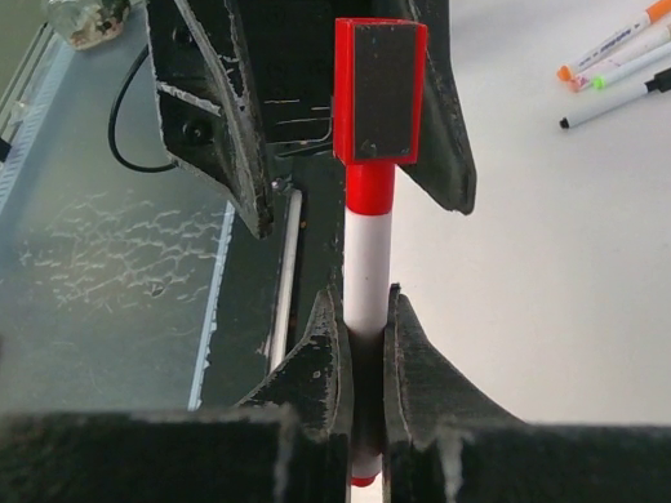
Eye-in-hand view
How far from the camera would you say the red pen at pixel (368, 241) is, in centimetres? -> 10.3 cm
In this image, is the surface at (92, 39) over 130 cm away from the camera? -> no
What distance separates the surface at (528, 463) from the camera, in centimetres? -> 3.2 cm
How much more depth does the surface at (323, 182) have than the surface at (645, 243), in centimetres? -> 14.9 cm
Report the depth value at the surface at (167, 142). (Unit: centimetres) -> 18.8 cm
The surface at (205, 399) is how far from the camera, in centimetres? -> 44.5 cm
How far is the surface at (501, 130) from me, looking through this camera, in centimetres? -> 46.6 cm
